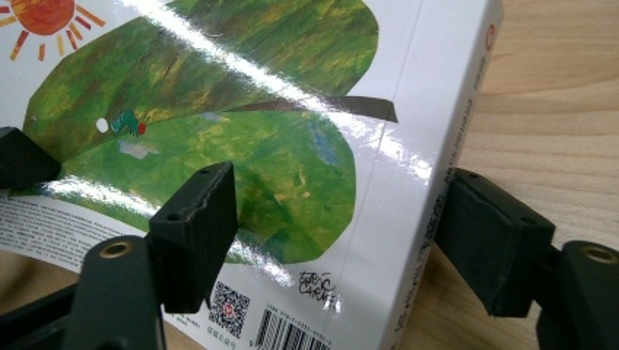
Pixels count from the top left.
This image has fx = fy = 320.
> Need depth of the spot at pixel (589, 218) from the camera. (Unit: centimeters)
9.8 centimetres
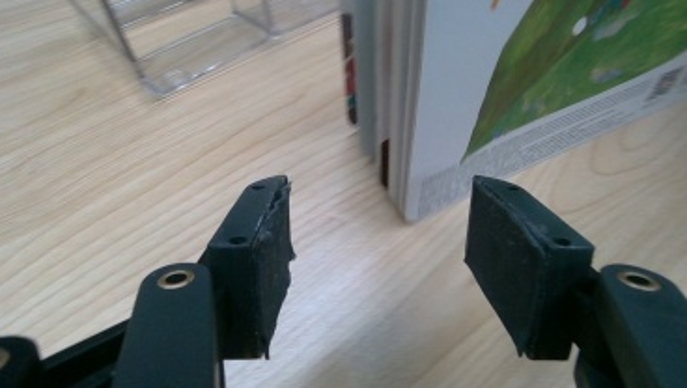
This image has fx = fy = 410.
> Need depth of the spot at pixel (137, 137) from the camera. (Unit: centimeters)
20.1 centimetres
